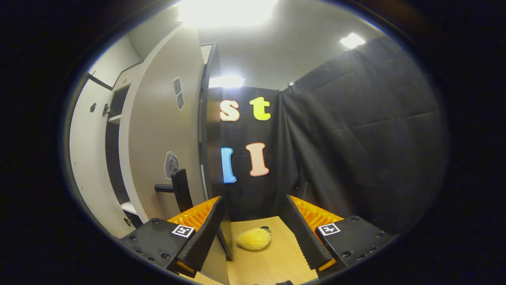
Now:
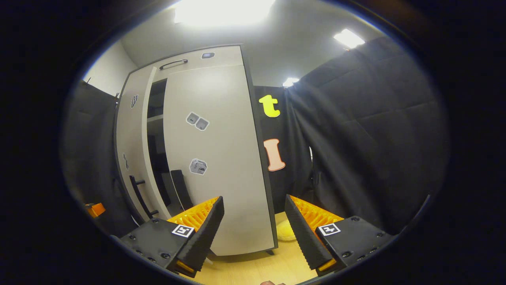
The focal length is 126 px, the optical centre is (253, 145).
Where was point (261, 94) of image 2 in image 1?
[253, 96]
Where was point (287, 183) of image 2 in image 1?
[269, 190]
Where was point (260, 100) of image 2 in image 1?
[250, 102]
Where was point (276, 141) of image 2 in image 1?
[261, 145]
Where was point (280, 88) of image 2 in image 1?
[274, 91]
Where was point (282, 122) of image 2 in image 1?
[271, 126]
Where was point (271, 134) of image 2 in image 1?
[257, 138]
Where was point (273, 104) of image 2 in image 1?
[264, 107]
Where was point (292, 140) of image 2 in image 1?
[280, 146]
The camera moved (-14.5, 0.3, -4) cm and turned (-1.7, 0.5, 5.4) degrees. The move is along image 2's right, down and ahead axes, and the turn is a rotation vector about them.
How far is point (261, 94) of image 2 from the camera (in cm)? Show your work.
In image 1: (253, 96)
Lens distortion: too large to triangulate
Depth by eye: about 117.2 cm
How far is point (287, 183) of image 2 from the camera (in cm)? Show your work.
In image 1: (269, 190)
Lens distortion: too large to triangulate
Depth by eye: about 110.5 cm
